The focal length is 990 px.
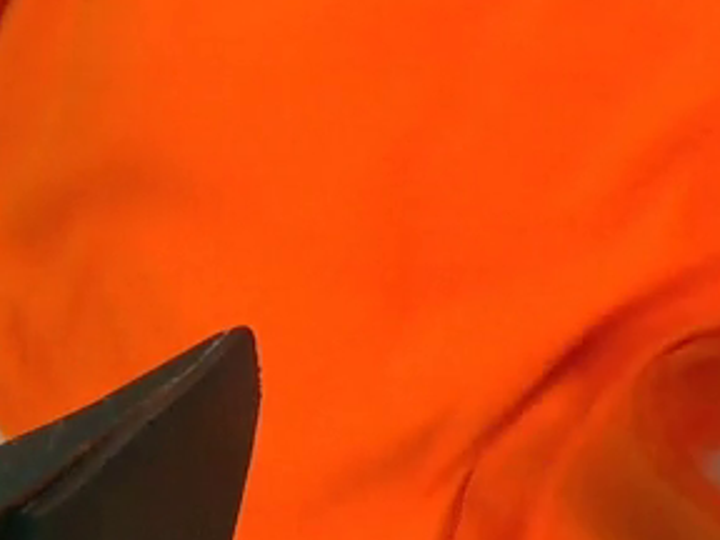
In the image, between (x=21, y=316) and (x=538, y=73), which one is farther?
(x=21, y=316)

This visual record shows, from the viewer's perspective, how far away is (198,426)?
0.413 feet

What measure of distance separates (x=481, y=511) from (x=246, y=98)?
14.1 cm

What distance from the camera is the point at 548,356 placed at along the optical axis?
10.32 inches

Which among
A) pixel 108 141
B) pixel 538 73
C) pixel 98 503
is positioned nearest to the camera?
pixel 98 503

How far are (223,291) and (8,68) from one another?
11.8 centimetres

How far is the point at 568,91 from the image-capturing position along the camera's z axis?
0.850 feet

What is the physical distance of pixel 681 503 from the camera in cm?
24.2

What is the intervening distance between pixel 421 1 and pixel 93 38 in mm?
117

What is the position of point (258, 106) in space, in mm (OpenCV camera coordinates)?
(-30, -50, 305)

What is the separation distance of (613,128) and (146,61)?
15.4 centimetres

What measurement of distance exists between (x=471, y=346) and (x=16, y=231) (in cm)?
17.3

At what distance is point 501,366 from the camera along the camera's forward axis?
27.0 centimetres

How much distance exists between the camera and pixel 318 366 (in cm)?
29.9

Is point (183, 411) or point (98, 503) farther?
point (183, 411)

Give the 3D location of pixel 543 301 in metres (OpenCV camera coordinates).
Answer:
(0.050, 0.008, 0.263)

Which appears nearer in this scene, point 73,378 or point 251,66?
point 251,66

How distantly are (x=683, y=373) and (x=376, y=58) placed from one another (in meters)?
0.125

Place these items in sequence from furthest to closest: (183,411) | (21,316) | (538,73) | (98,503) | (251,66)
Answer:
(21,316)
(251,66)
(538,73)
(183,411)
(98,503)

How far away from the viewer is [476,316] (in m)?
0.273

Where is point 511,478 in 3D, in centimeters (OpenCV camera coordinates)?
(4.2, 5.8, 27.1)

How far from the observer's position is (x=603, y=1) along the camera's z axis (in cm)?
25.4

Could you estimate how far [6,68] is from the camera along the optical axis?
1.177 ft
